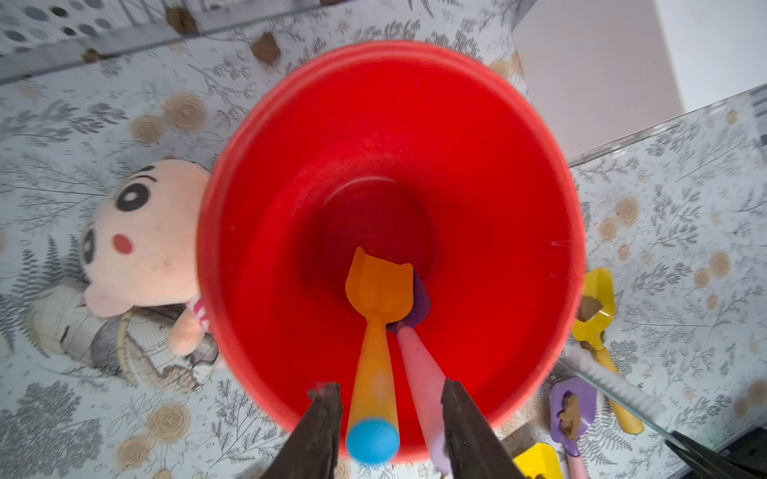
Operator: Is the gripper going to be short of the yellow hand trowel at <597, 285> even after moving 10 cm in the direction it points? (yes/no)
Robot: Yes.
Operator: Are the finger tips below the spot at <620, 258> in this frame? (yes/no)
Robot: Yes.
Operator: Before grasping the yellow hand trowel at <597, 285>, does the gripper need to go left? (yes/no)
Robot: No.
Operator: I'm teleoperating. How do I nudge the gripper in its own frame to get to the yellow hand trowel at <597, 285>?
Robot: Right 28.0 cm; down 12.4 cm; forward 23.4 cm.
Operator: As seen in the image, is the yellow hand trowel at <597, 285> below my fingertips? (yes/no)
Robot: No.
